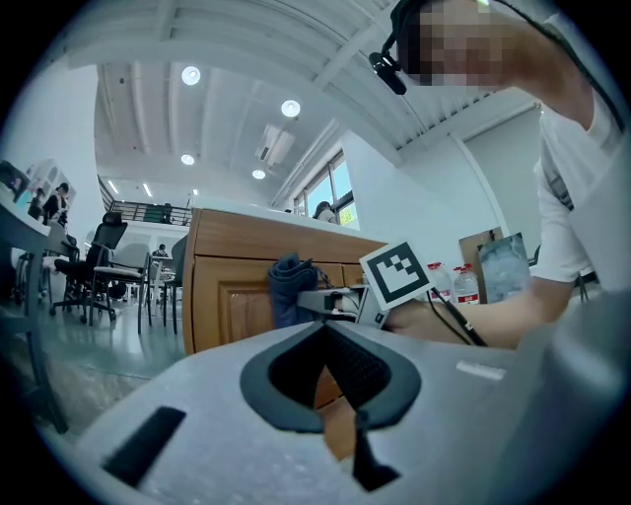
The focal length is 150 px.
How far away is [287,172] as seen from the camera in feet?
19.412

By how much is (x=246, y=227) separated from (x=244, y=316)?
138 mm

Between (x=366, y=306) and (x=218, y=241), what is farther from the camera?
(x=218, y=241)

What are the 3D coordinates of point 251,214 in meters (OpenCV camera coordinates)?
(-0.115, -0.061, 0.237)

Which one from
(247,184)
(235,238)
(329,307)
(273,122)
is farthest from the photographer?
(247,184)

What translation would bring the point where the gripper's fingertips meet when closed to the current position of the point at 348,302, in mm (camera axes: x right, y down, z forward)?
(28, 12, 69)

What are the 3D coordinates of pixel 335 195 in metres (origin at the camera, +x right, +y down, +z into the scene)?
(0.493, -1.651, 4.352)

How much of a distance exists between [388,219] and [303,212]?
390.3 cm

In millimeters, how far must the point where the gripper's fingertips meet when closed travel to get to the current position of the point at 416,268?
110

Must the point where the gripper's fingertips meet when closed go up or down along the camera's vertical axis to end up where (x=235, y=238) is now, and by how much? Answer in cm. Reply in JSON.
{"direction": "up", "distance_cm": 7.2}

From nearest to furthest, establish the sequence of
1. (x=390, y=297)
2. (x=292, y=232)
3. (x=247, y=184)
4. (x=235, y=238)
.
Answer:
1. (x=390, y=297)
2. (x=235, y=238)
3. (x=292, y=232)
4. (x=247, y=184)

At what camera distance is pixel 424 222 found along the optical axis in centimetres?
208.2

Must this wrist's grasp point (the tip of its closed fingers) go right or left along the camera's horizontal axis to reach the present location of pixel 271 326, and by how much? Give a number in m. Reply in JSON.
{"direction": "left", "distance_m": 0.084}

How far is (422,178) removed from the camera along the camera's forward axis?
6.820 ft

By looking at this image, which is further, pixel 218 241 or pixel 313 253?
pixel 313 253

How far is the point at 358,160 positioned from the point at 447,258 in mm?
2911

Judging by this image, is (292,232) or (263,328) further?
(292,232)

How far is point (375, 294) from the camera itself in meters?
0.150

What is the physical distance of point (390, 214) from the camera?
101.68 inches

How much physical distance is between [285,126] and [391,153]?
4.036 metres

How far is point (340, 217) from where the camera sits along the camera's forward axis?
4148 mm

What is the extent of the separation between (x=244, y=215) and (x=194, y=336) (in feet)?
0.637

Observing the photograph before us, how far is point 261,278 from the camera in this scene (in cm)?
22.2

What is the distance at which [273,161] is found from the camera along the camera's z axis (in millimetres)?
5140

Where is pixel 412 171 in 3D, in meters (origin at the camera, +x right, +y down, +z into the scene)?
(1.652, -1.405, 2.211)

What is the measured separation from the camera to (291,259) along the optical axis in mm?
235

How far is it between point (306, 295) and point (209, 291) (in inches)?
5.41
